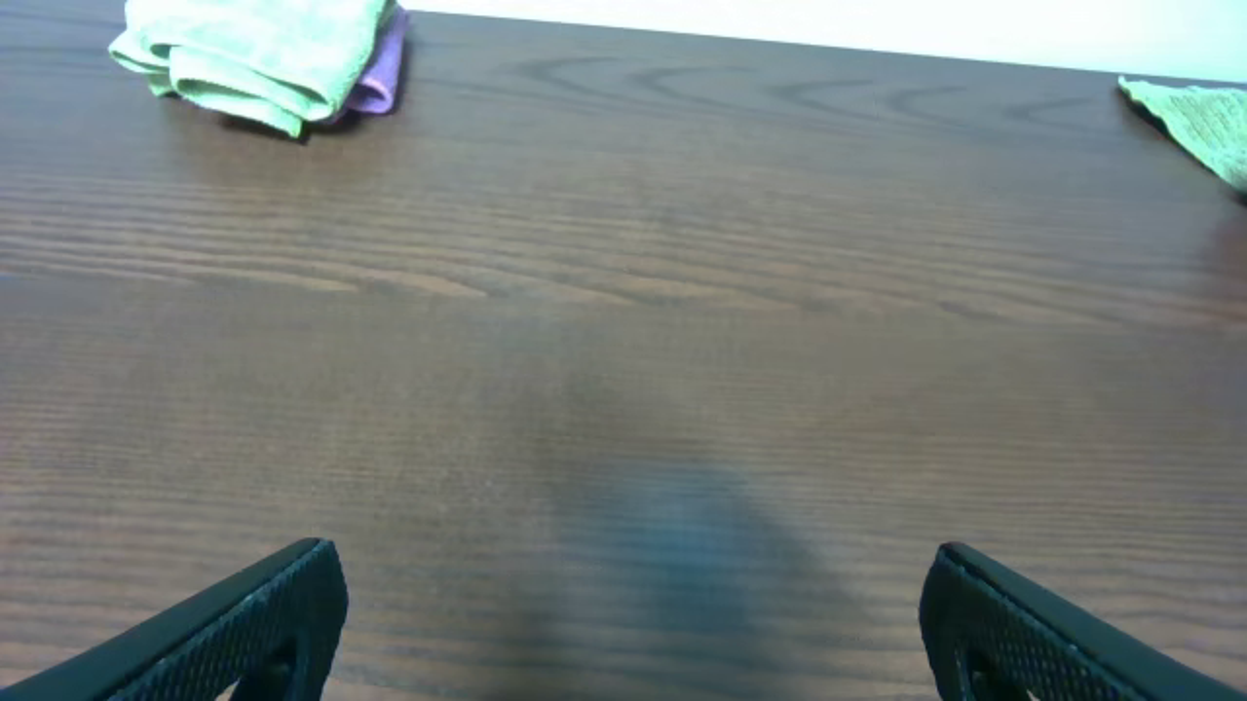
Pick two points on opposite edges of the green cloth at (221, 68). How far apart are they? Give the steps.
True size ≈ 13.1 cm
Edge pixels: (125, 68), (363, 68)
Apparent size = 363 − 125 = 238 px
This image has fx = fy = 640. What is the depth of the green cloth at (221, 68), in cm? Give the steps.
Distance from the camera = focal length × true size ÷ apparent size = 640 × 13.1 ÷ 238 = 35.2 cm
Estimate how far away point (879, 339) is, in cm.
31.9
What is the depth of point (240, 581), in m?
0.076
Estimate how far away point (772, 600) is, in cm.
22.4
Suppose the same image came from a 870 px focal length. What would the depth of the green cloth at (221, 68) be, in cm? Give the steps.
Distance from the camera = focal length × true size ÷ apparent size = 870 × 13.1 ÷ 238 = 47.9 cm
